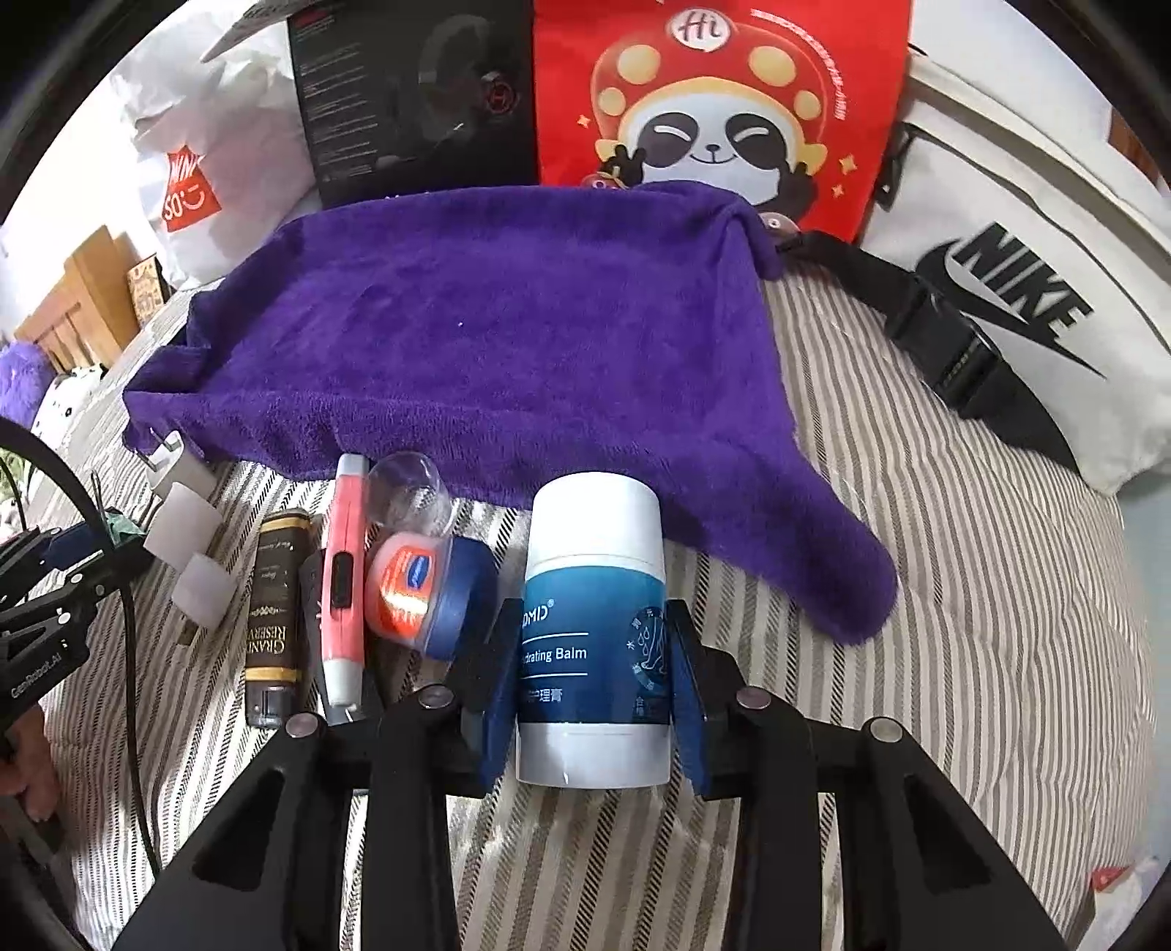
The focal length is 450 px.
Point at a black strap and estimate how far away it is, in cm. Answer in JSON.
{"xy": [961, 364], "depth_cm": 17.1}
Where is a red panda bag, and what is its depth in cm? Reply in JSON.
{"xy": [750, 130], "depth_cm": 19.4}
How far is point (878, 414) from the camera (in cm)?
18.0
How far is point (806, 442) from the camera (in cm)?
16.8
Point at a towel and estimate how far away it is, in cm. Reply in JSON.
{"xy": [526, 338], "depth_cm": 19.3}
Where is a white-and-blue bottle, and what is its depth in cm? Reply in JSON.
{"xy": [595, 688], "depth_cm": 8.6}
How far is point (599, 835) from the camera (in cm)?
9.4
